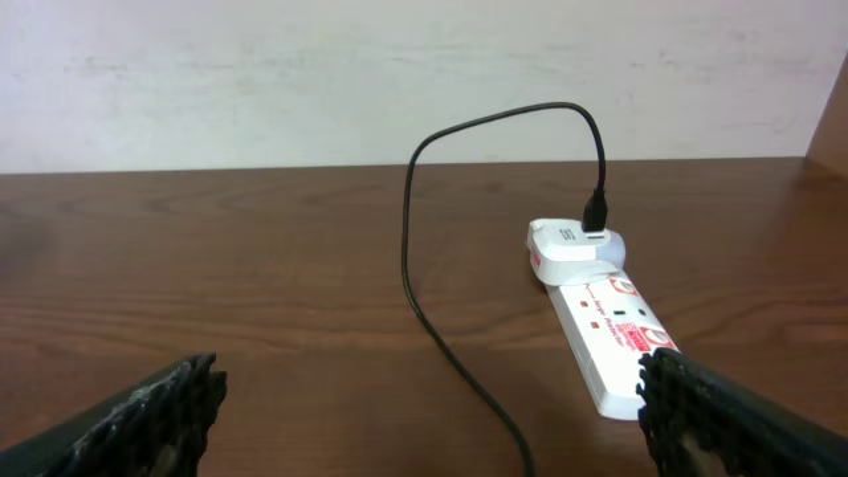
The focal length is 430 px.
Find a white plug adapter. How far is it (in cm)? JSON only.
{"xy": [614, 330], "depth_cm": 29.5}
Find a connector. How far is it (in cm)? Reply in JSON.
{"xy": [596, 206], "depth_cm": 33.8}
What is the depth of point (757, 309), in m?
0.347
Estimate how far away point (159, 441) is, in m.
0.077
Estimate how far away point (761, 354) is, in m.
0.306
